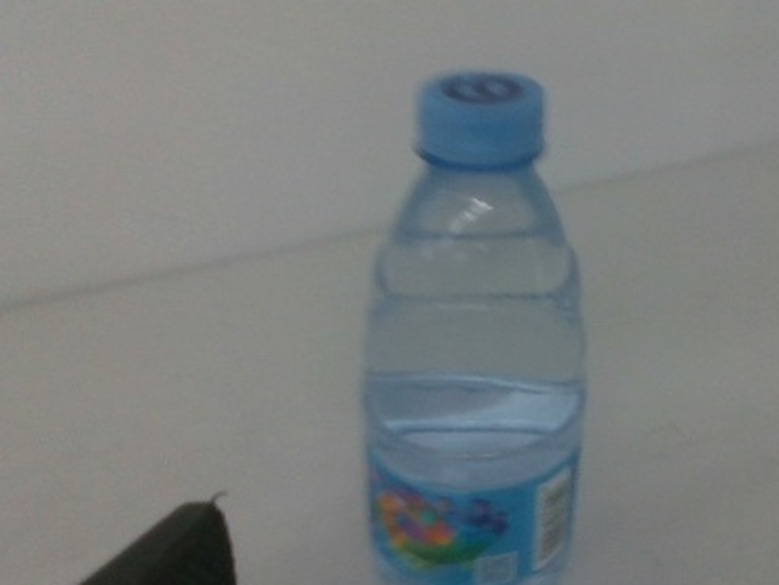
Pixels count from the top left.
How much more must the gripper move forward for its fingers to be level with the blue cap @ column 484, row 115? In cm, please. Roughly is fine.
11 cm
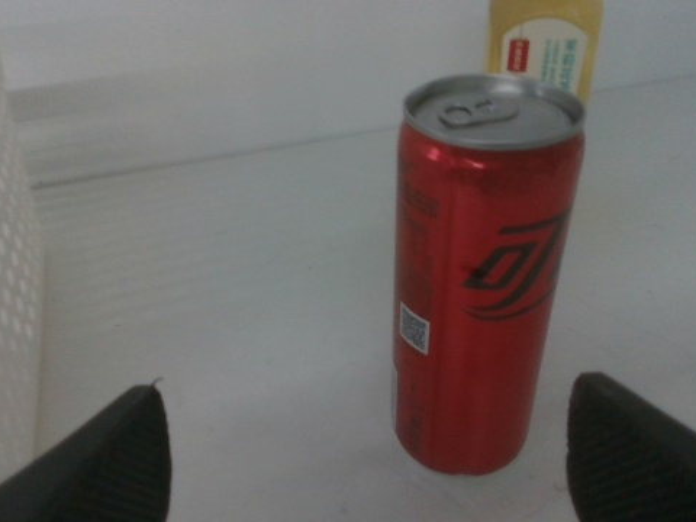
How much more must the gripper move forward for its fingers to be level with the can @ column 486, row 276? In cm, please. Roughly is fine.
8 cm
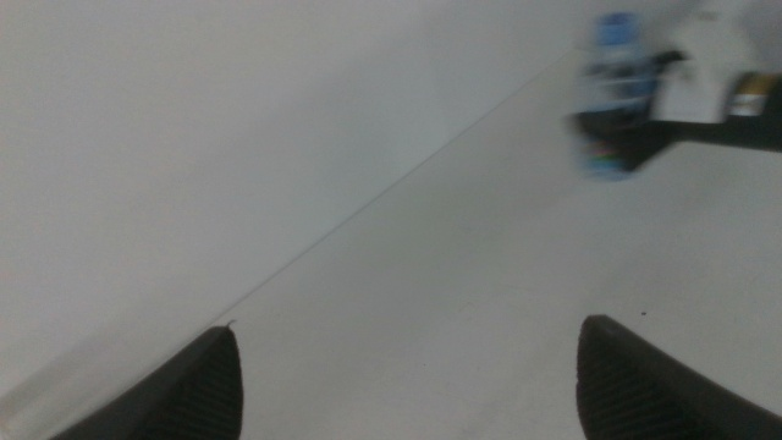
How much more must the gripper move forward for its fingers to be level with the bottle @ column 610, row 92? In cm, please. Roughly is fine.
38 cm
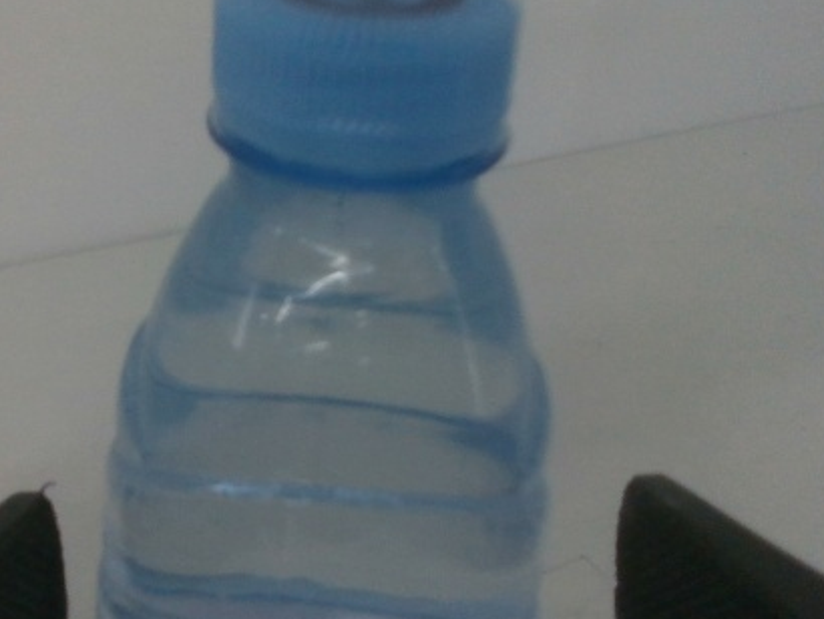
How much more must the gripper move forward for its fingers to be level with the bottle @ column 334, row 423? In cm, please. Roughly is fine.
15 cm
